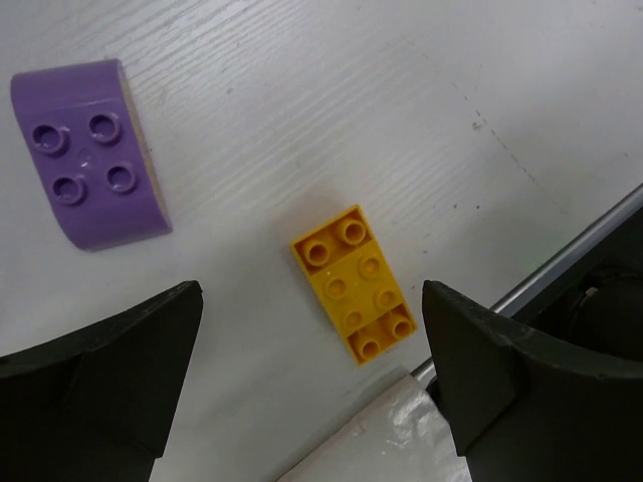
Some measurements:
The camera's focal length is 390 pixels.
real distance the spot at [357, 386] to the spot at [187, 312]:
10 cm.
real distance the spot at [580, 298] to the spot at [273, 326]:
15 cm.
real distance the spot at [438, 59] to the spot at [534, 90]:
5 cm.
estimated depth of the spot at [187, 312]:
14 cm.
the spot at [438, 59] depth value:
17 cm.
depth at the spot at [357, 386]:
19 cm.
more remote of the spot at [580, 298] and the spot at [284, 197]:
The spot at [580, 298].
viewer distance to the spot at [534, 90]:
18 cm.
